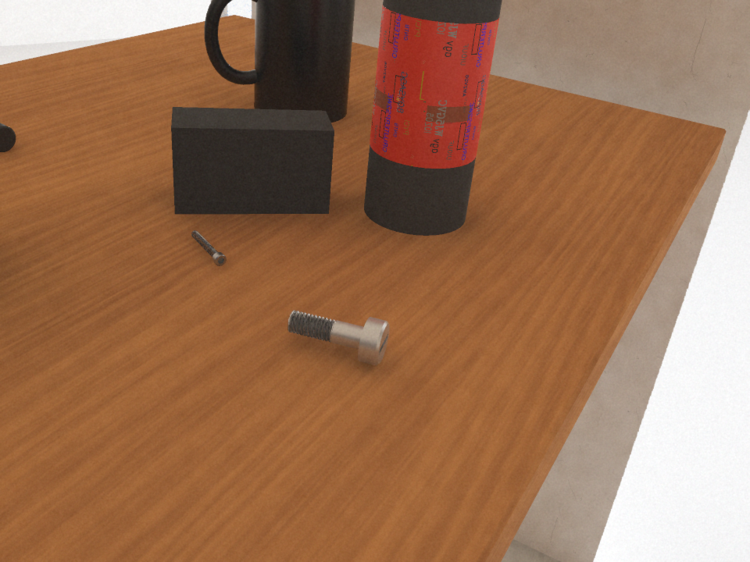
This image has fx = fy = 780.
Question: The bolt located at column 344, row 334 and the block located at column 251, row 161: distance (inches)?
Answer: about 5.6 inches

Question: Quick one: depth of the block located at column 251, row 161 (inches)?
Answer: about 16.5 inches

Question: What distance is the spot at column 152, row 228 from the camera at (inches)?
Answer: about 16.1 inches

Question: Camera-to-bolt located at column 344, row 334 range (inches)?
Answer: about 12.6 inches

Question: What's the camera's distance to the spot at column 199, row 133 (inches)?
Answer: about 15.9 inches

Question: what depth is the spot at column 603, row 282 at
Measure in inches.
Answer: about 15.9 inches

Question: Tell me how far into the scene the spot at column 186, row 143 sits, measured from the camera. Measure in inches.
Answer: about 16.0 inches

